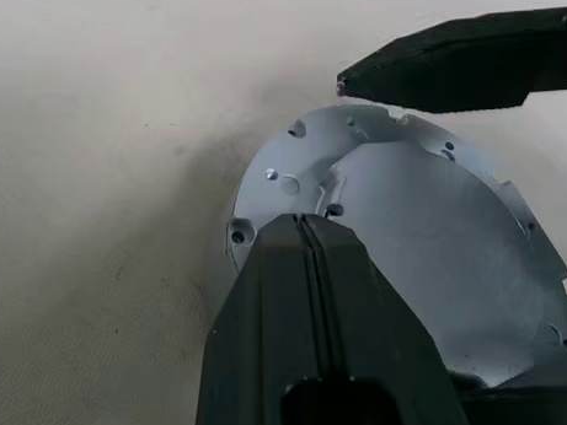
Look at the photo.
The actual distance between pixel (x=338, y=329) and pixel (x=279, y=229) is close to 3 cm.
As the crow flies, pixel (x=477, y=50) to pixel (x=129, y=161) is 10 cm.
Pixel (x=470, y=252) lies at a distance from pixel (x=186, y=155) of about 8 cm.
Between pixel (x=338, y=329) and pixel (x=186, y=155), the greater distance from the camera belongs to pixel (x=186, y=155).
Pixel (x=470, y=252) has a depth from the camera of 12 cm.
